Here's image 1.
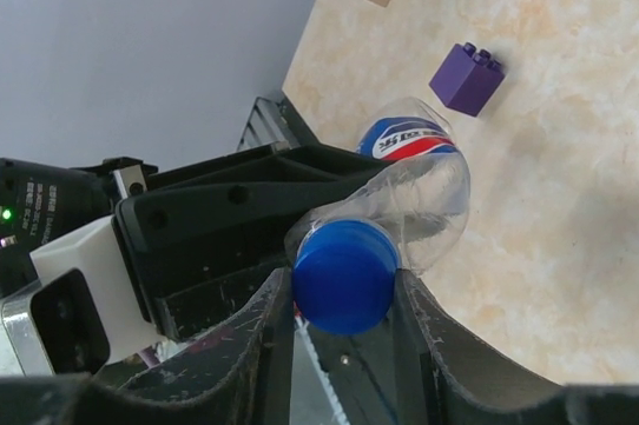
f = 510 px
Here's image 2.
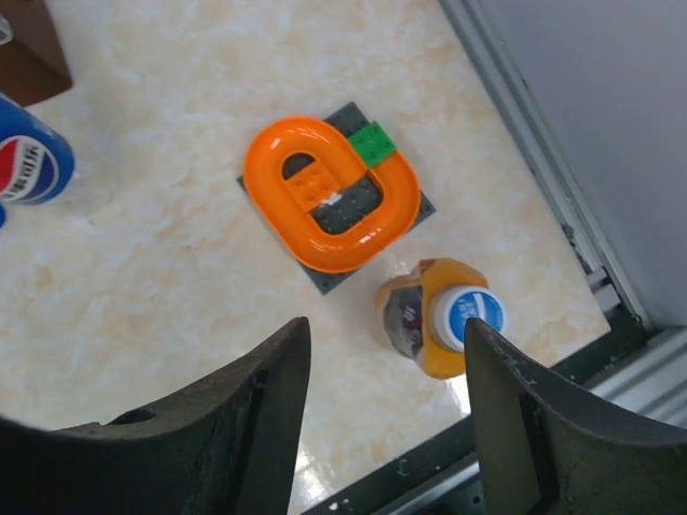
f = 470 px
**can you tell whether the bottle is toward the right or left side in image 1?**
right

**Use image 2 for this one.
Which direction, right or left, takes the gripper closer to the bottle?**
left

